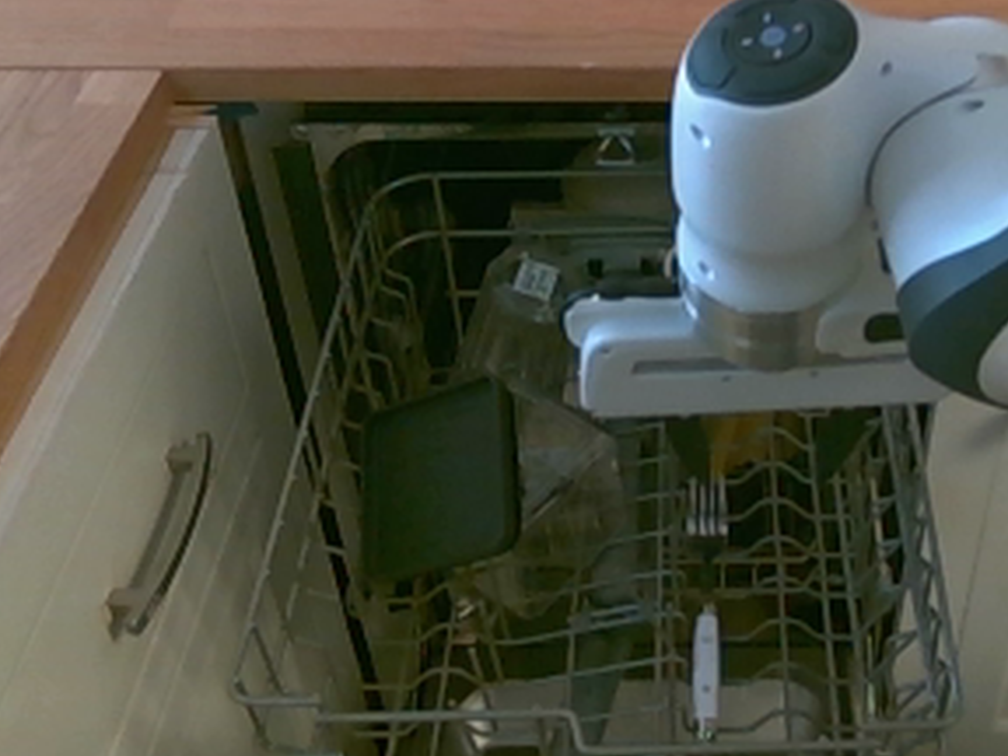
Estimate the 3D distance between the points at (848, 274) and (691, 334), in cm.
8.7
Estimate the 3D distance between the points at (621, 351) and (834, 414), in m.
0.133
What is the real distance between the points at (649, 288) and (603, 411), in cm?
8.8
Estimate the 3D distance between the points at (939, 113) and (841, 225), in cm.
6.3
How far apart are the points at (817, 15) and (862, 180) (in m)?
0.077
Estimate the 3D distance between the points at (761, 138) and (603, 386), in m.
0.214
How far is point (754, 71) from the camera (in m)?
0.543
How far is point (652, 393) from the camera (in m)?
0.714
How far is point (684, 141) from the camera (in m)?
0.570
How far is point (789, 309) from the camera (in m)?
0.620
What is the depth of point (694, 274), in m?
0.629
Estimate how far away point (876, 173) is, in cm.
59.9
